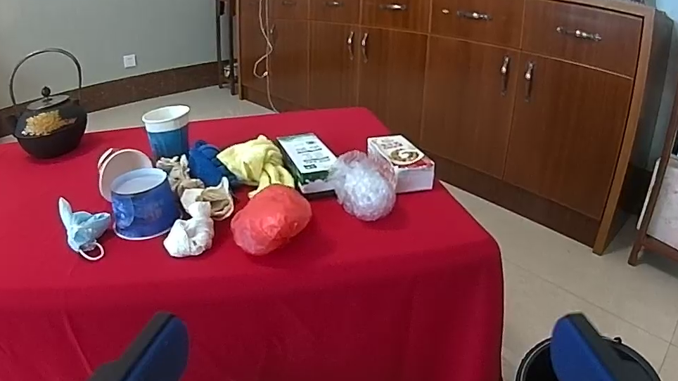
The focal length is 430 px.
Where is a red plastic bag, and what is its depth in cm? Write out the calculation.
Position in the image: (278, 213)
Opposite edges: (236, 243), (301, 196)
Span in pixels = √((301 - 236)² + (243 - 196)²) = 80 px
True span ≈ 7.6 cm
Distance = focal length × true span / span in pixels = 430 × 7.6 / 80 = 40.9 cm
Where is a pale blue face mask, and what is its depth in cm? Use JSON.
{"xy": [83, 225], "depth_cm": 38.2}
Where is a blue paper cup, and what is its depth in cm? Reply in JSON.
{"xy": [145, 210], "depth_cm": 41.1}
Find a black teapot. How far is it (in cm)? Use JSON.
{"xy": [52, 124], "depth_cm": 58.6}
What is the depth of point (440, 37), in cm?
145.3
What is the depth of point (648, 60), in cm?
94.6
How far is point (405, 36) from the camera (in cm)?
156.6
